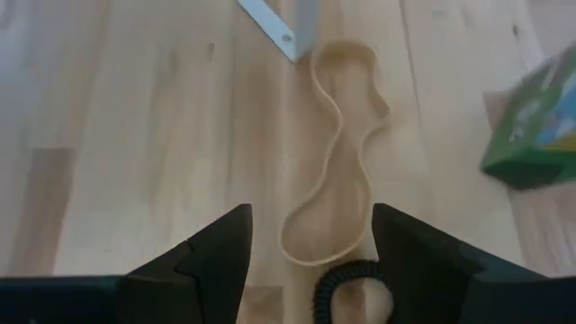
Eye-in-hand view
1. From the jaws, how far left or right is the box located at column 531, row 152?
10.8 centimetres to the right
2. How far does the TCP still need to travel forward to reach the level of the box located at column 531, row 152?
3.8 centimetres
